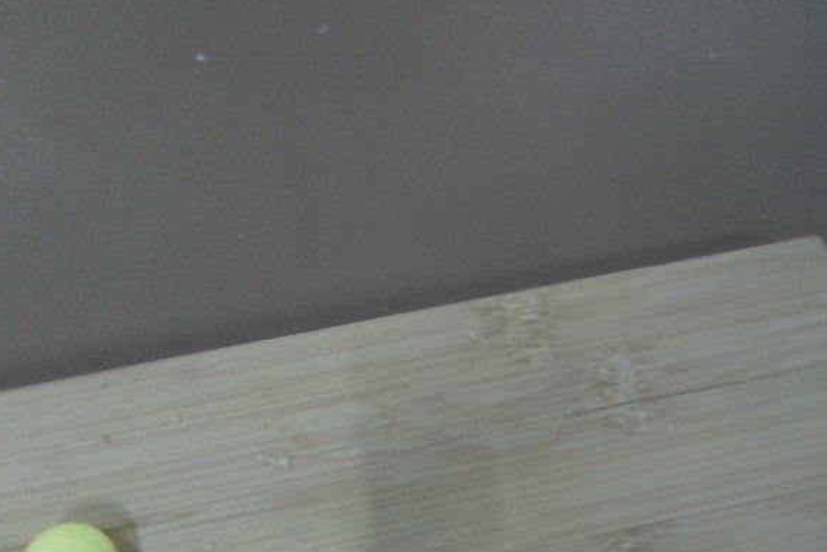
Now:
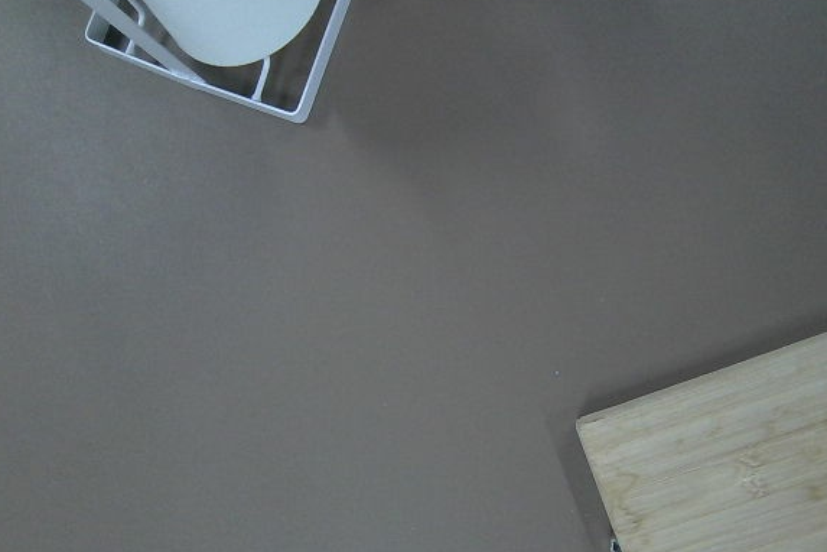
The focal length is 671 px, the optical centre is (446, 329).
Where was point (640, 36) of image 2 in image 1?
out of view
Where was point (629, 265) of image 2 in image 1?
out of view
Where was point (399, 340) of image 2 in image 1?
out of view
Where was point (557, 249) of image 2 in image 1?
out of view
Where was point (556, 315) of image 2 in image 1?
out of view
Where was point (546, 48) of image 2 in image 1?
out of view
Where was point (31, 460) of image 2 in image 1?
out of view
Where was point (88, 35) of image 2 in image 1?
out of view
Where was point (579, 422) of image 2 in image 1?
out of view
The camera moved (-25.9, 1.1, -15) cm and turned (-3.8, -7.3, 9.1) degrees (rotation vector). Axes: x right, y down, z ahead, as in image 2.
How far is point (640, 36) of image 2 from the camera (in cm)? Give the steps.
Same point in image 1: out of view, so can't triangulate
Depth by eye ≈ 35.6 cm
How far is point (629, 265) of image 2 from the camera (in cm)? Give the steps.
Same point in image 1: out of view, so can't triangulate
Depth by eye ≈ 35.5 cm
